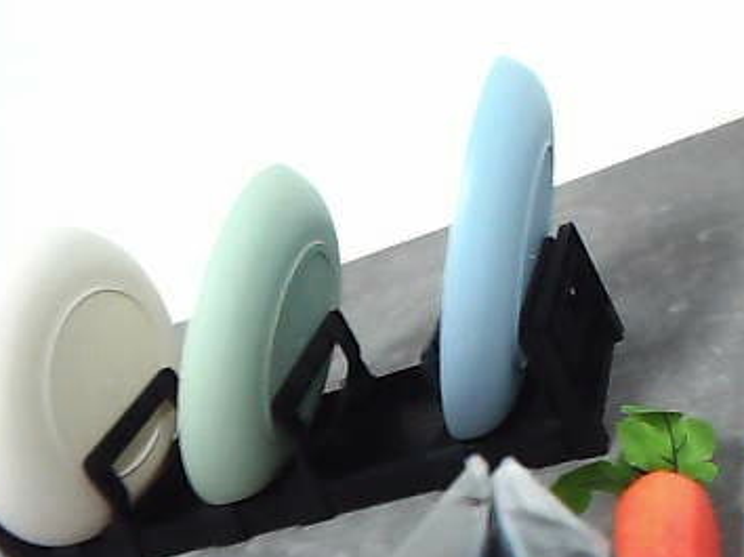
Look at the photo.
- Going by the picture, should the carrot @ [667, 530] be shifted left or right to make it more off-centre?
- Right
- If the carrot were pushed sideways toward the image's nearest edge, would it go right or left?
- Right
